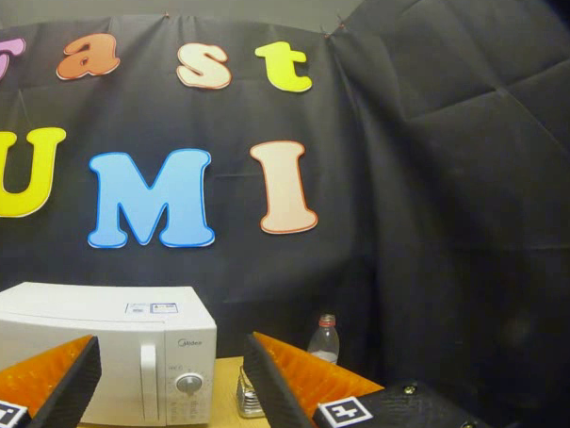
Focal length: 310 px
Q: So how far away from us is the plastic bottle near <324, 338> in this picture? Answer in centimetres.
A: Roughly 49.1 cm from the viewpoint.
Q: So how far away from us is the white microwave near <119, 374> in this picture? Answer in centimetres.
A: Roughly 31.9 cm from the viewpoint.
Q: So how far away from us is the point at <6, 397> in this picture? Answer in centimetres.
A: Roughly 5.3 cm from the viewpoint.
